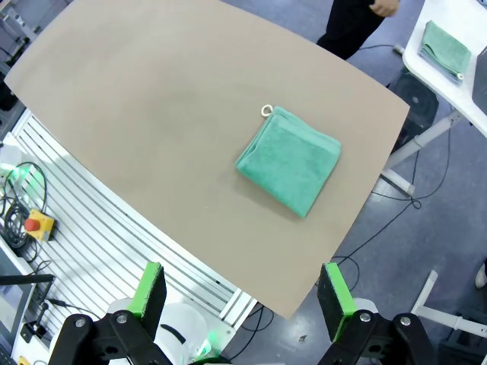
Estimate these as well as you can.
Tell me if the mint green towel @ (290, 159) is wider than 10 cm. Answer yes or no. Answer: yes
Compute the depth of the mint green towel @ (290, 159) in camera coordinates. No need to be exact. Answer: around 55 cm
